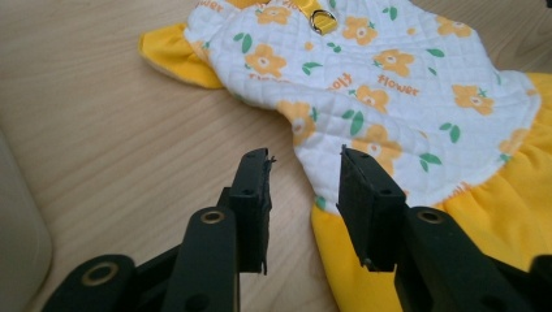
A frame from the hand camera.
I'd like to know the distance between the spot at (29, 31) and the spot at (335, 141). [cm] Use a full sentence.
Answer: Going straight from the spot at (29, 31) to the spot at (335, 141) covers 24.7 cm.
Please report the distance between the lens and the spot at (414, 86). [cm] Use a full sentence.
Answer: Along the camera's viewing axis, the spot at (414, 86) is 19.2 cm out.
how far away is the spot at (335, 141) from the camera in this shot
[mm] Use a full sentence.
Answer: The distance between the lens and the spot at (335, 141) is 160 mm.
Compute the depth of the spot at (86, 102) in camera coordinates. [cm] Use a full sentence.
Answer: The depth of the spot at (86, 102) is 18.5 cm.
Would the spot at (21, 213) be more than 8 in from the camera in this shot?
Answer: no
